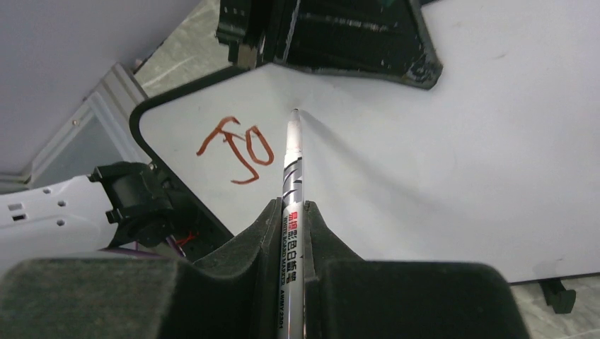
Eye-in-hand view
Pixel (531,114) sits 17.6 cm from the camera.
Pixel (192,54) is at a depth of 48.7 cm.
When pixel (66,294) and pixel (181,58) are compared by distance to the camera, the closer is pixel (66,294).
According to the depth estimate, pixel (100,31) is 47.1 cm from the camera.
